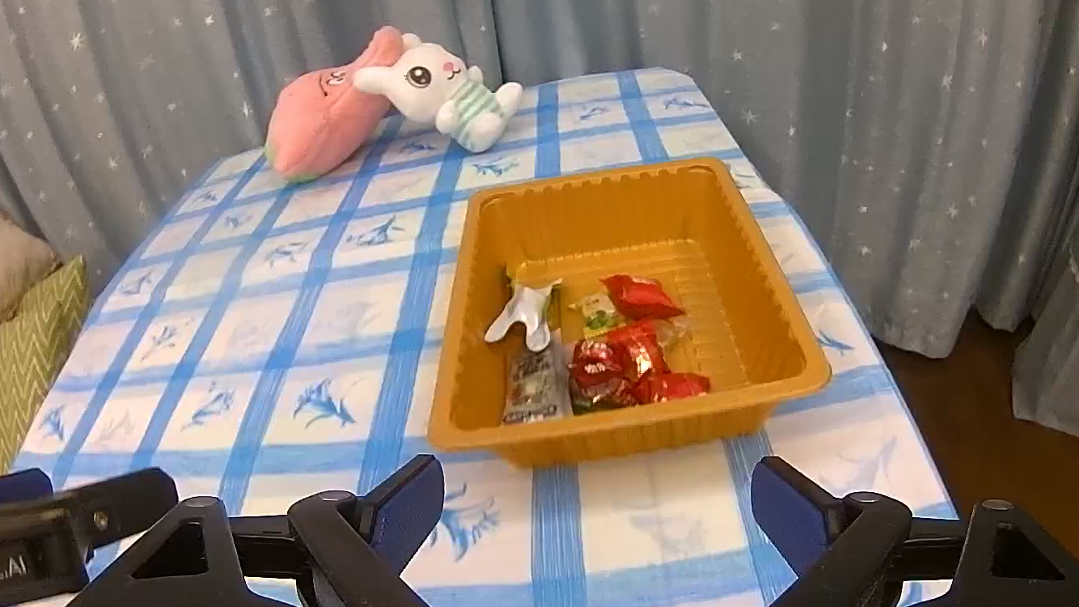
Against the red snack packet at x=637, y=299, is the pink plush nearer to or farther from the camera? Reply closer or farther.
Farther.
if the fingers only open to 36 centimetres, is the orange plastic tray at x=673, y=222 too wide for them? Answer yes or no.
No.
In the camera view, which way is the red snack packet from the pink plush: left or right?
Right.
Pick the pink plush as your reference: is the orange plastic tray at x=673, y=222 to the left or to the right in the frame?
Right.
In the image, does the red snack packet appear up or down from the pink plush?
Down.
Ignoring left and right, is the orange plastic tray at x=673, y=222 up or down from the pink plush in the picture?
Down.
